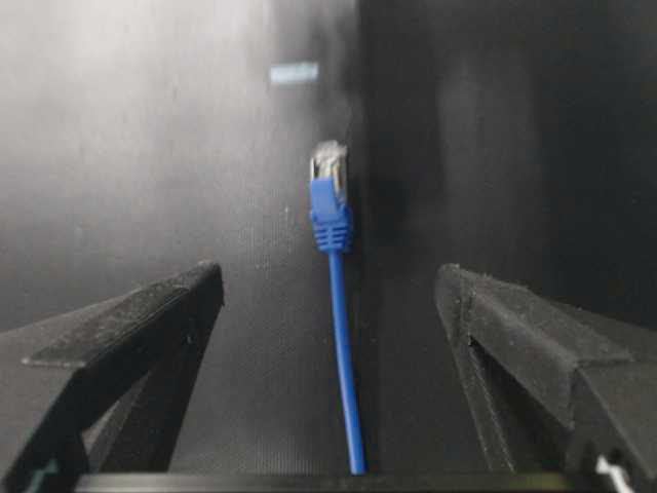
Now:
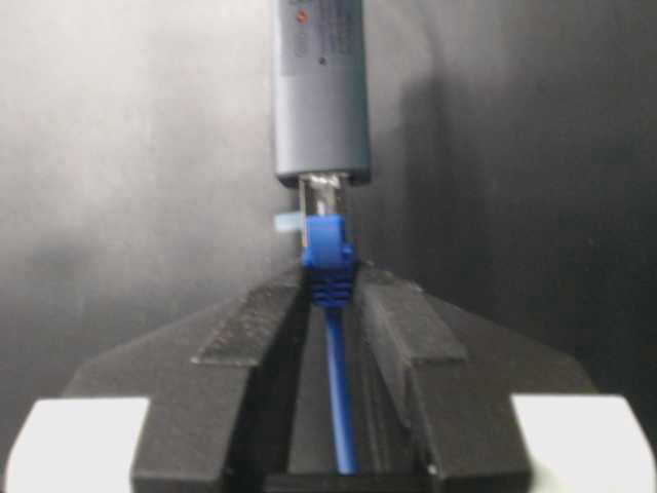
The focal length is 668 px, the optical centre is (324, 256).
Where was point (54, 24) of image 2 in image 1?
out of view
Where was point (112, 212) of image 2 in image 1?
[123, 48]
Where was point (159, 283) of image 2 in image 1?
[169, 113]
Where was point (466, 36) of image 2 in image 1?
out of view
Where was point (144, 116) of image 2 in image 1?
out of view
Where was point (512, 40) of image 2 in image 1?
out of view
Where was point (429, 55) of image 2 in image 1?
out of view
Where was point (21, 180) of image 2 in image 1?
[34, 20]
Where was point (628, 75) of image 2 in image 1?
out of view
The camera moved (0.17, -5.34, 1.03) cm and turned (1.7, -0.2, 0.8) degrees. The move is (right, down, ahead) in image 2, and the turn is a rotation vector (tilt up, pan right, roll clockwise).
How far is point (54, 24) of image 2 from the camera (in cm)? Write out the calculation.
In image 1: out of view, so can't triangulate
Estimated depth ≈ 26.7 cm
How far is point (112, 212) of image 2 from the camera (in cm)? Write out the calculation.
In image 1: (123, 48)
Lens distortion: small
Without the rotation = (123, 48) rotated by (-1.7, 0.2, -0.8) degrees = (125, 73)
Parallax in y = 73 − 212 = -139 px
Pixels from centre = 73 − 256 = -183 px
Depth = (focal length × move down − pixels from centre × move ahead) ÷ parallax = (668 × (-5.34) − (-183) × 1.03) ÷ (-139) = (-3567.12 − (-188.49)) ÷ (-139) = -3378.63 ÷ (-139) = 24.3 cm
